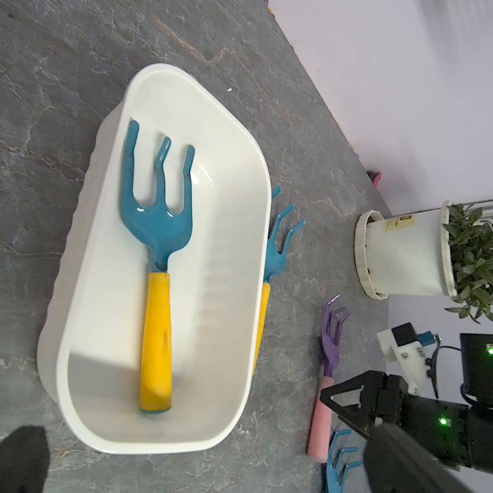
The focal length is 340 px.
<question>Is the yellow handle @ <157, 342> located on the left relative to the gripper in this image? Answer yes or no.</question>
<answer>yes</answer>
<question>What direction, left or right, puts the gripper in line with the pink handle @ <321, 421>?</question>
<answer>right</answer>
<question>how far forward must the claw go to be level with the yellow handle @ <157, 342></question>
<answer>14.5 cm</answer>
